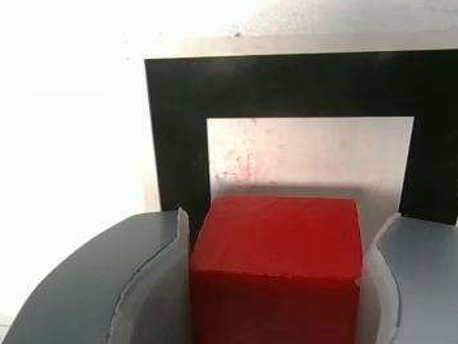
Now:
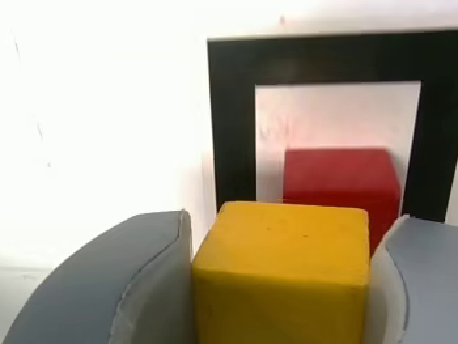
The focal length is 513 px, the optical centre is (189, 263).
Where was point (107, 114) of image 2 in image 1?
[30, 147]
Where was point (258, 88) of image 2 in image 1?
[211, 122]
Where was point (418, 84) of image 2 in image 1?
[410, 119]
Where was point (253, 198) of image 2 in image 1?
hidden
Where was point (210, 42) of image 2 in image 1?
[148, 62]
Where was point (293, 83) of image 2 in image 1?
[255, 113]
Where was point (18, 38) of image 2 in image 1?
out of view
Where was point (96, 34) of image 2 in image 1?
[8, 50]
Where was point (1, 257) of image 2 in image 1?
out of view
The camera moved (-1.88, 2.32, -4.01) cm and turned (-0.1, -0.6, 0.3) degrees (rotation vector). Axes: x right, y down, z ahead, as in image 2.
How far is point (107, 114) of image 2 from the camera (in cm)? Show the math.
Match in image 1: (30, 147)
Lens distortion: small
With the camera's turn undone = (30, 147) rotated by (0.1, 0.6, -0.3) degrees = (35, 147)
Parallax in x = 35 - 107 = -72 px
Pixels from centre = 35 - 189 = -154 px
Depth = (focal length · move right - pixels from centre · move ahead) / parallax = (513 · (-1.88) - (-154) · (-4.01)) / (-72) = (-964.44 - 617.54) / (-72) = -1581.98 / (-72) = 22.0 cm
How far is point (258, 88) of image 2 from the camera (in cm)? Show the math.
Match in image 1: (211, 122)
Lens distortion: small
With the camera's turn undone = (211, 122) rotated by (0.1, 0.6, -0.3) degrees = (216, 121)
Parallax in x = 216 - 258 = -42 px
Pixels from centre = 216 - 189 = 27 px
Depth = (focal length · move right - pixels from centre · move ahead) / parallax = (513 · (-1.88) - 27 · (-4.01)) / (-42) = (-964.44 - (-108.27)) / (-42) = -856.17 / (-42) = 20.4 cm
